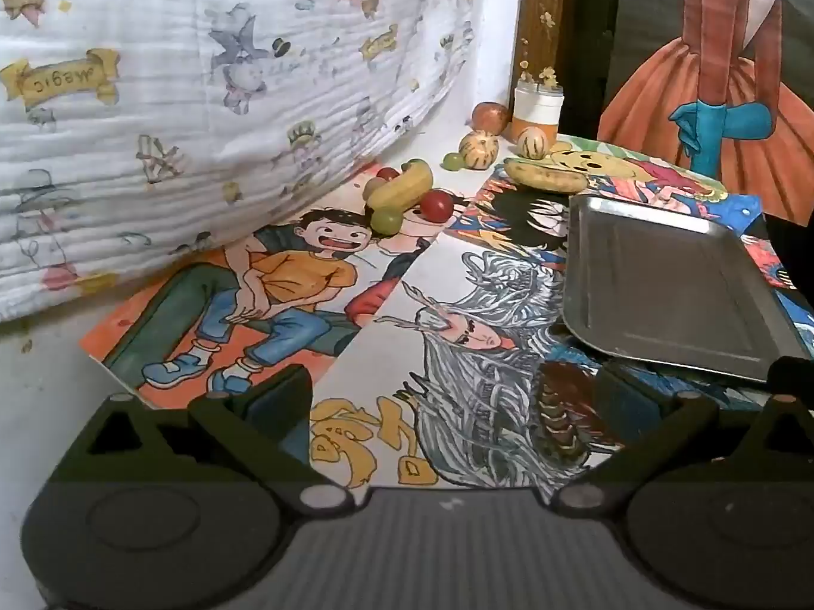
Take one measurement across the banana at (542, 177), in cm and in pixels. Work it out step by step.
True span ≈ 10.3 cm
Endpoints: (504, 169), (586, 186)
Apparent span = √((586 − 504)² + (186 − 169)²) = 84 px
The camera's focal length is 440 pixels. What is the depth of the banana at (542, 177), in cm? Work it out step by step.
Depth = focal length × true span ÷ apparent span = 440 × 10.3 ÷ 84 = 54.0 cm
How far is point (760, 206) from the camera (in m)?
0.49
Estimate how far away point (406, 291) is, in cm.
29.7
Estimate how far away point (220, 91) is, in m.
0.24
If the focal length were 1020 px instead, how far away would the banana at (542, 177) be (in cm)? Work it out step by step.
Depth = focal length × true span ÷ apparent span = 1020 × 10.3 ÷ 84 = 125.1 cm
